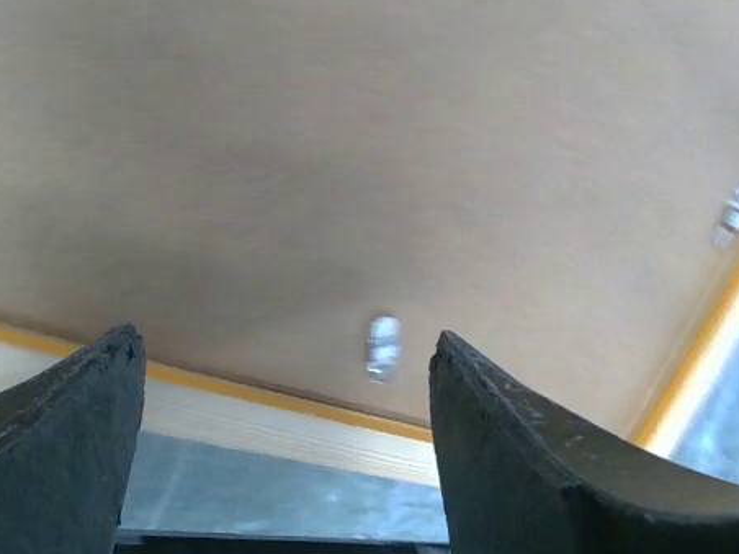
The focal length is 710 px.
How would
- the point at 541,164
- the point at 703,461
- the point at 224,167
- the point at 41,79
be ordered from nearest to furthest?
the point at 41,79, the point at 224,167, the point at 541,164, the point at 703,461

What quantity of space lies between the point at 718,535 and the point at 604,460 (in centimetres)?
3.6

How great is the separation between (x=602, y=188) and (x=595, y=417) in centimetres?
8.9

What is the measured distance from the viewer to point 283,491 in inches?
8.92

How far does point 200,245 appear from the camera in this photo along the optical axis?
171 mm

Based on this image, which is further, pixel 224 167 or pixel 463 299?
pixel 463 299

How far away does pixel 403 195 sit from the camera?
19.0 cm

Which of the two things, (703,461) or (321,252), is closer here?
(321,252)

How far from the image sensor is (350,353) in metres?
0.204

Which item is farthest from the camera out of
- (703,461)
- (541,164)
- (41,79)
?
(703,461)

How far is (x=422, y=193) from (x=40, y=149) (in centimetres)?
9.7

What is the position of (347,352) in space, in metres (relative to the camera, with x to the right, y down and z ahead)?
(-0.007, 0.021, 0.203)

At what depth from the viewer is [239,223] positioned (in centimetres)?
17.3

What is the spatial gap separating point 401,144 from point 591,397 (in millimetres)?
128

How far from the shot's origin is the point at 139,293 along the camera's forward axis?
0.553 feet

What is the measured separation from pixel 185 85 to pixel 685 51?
149mm

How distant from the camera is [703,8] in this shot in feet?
0.688

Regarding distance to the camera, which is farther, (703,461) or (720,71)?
(703,461)

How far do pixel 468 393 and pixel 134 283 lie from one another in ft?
0.304

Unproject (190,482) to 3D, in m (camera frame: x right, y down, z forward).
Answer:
(-0.054, 0.062, 0.209)

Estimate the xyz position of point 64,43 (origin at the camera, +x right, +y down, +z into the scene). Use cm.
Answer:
(-6.3, -4.8, 14.0)

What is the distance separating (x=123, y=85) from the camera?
0.148 m

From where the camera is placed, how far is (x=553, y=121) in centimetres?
20.2
